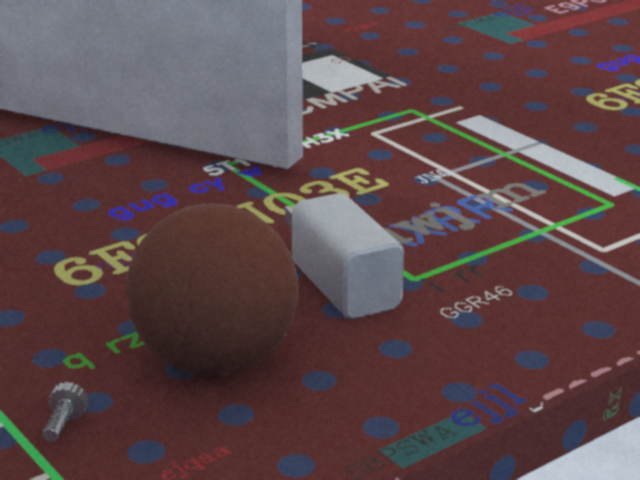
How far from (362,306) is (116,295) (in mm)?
92

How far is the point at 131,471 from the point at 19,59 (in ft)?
0.927

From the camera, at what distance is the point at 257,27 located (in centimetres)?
55.6

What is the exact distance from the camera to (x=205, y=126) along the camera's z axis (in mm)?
590

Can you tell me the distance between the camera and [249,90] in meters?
0.571

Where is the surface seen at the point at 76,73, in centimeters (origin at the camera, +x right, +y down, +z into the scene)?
(-11.1, -7.6, 61.1)

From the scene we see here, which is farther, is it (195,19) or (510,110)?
(510,110)

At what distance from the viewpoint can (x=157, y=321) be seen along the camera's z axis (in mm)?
419

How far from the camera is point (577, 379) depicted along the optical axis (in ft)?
1.458

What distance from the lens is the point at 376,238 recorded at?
47.4cm

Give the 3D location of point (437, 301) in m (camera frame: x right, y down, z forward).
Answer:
(0.043, 0.023, 0.490)

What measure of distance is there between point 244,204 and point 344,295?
10.4 centimetres

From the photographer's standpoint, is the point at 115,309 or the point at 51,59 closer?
the point at 115,309

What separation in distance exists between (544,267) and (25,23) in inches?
10.48

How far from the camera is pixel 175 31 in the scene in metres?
0.576

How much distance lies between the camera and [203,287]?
1.352 feet

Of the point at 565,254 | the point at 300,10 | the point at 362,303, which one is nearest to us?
the point at 362,303
